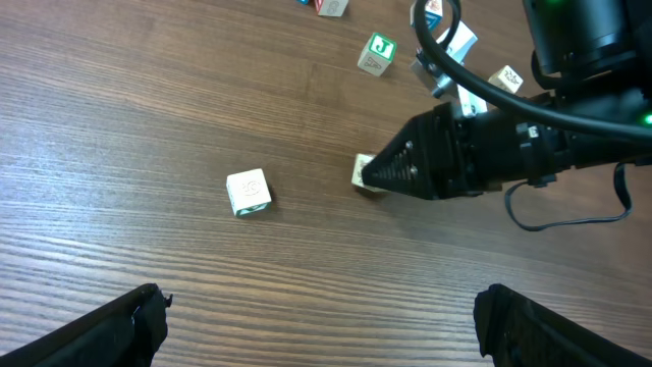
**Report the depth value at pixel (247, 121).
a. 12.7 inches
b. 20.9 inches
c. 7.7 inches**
a

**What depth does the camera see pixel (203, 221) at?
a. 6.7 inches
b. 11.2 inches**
b

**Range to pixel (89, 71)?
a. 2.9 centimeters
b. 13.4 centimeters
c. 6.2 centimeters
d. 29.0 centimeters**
d

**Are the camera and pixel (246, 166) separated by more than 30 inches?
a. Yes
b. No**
b

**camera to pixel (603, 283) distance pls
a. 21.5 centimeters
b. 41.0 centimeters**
b

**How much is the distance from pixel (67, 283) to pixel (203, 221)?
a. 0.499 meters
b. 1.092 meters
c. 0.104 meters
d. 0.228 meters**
c

